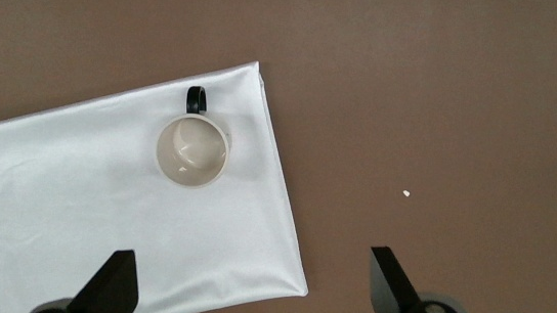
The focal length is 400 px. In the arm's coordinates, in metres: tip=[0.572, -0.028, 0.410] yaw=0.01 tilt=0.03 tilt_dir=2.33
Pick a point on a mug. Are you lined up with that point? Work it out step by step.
Mug: at (194, 150)
Going straight down, the gripper lands at: (277, 124)
Gap right in the picture: about -0.121 m
Gap up in the picture: about -0.037 m
Picture right, in the arm's axes = (cos(yaw), sin(yaw)) = (cos(0.01), sin(0.01)) = (1.000, 0.010)
Picture up, in the arm's axes = (-sin(yaw), cos(yaw)) = (-0.010, 1.000)
Move = gap right * picture right + gap up * picture up = -0.121 * (1.000, 0.010) + (-0.037) * (-0.010, 1.000) = (-0.121, -0.038) m
Target = tip + move = (0.572, -0.028) + (-0.121, -0.038) = (0.451, -0.066) m
Length of the move = sqrt((-0.121)^2 + (-0.038)^2) = 0.127 m
Lined up (within 0.02 m)? 0.127 >= 0.02, so no
